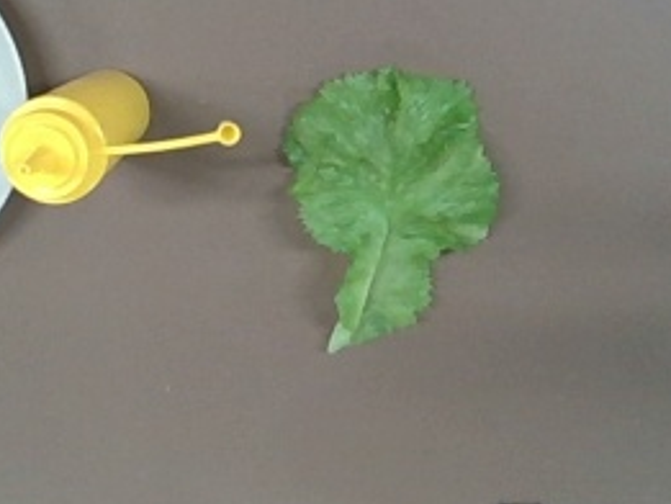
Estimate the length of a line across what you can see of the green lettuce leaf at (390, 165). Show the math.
Physical size ≈ 14.0 cm
Edges: (368, 73), (424, 308)
Apparent size = sqrt((424 - 368)^2 + (308 - 73)^2) = 242 px
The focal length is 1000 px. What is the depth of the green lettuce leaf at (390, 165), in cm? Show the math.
Depth = focal length * physical size / apparent size = 1000 * 14.0 / 242 = 57.9 cm
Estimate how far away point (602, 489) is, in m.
0.61
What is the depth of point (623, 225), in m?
0.58
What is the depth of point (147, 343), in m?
0.60
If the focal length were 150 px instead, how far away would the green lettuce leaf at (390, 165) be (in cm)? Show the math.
Depth = focal length * physical size / apparent size = 150 * 14.0 / 242 = 8.7 cm
